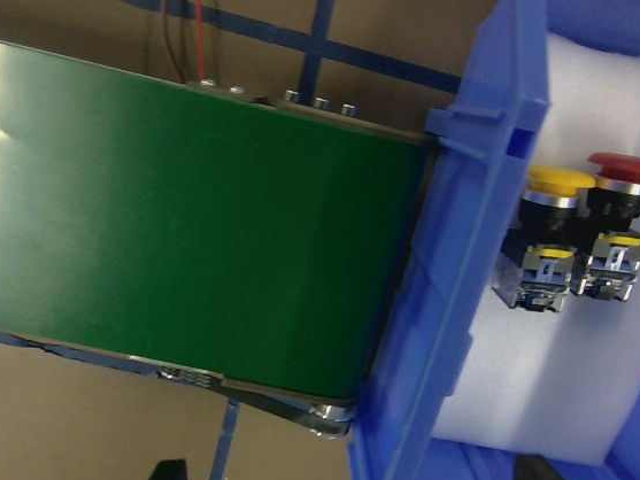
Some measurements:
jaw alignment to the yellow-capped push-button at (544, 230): 12.1 cm to the right, then 7.1 cm up
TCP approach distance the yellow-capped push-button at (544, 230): 14.5 cm
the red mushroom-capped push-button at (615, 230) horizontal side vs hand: Right
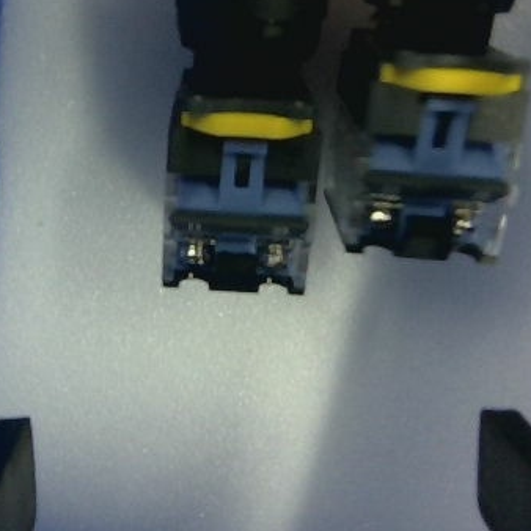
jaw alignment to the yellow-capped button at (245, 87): 0.2 cm to the left, then 7.6 cm up
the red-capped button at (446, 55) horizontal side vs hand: Right
